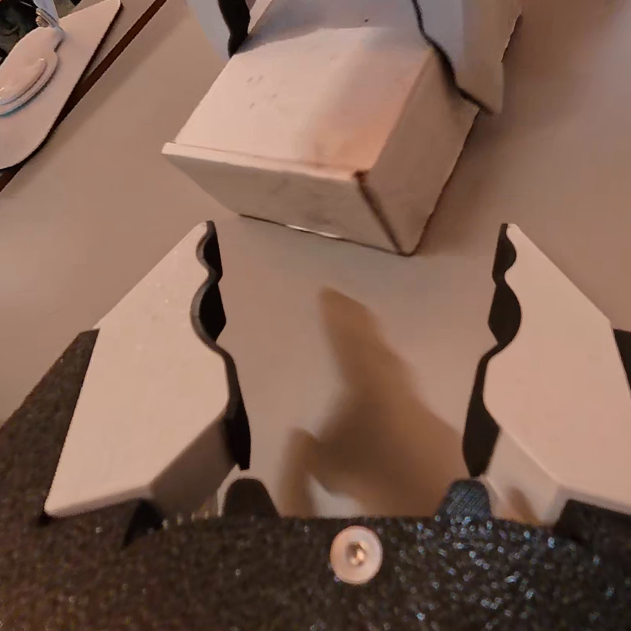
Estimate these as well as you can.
What depth does the camera see the beige table located at (619, 252) at? Round it.
5 inches

Is the closed white mailer box located at (292, 116) at less than 2.8 inches from the camera?
no

Point (100, 231) — depth? Round it.
11 inches

Quick one: point (288, 19) nearer the lens than point (152, 228)?
yes

nearer the camera? point (247, 457) or point (260, 296)
point (247, 457)

Which is nearer in depth, point (45, 277) or point (501, 17)?
point (501, 17)

Next, the distance between point (45, 277) and the closed white mailer box located at (292, 116). Round it.
8 inches

Can you measure point (260, 296) to the beige table located at (619, 252)? Round it.
6 inches

